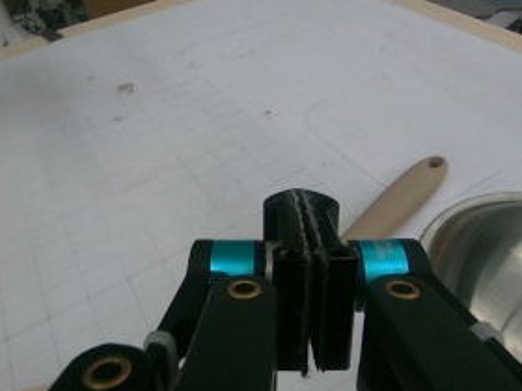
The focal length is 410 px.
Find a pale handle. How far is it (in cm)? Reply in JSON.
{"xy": [411, 190], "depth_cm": 24.8}
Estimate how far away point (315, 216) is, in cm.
8.3
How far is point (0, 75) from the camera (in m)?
0.459
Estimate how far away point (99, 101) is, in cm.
39.4
